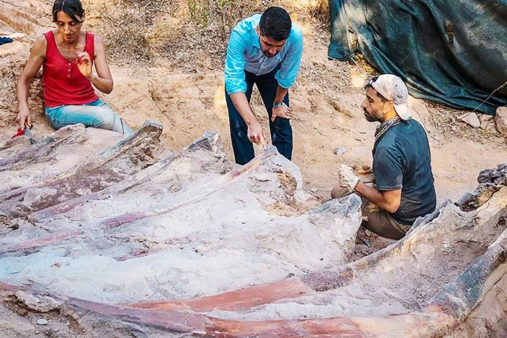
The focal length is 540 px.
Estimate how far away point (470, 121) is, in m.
5.836
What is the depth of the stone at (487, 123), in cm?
584.2
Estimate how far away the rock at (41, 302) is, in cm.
158.2
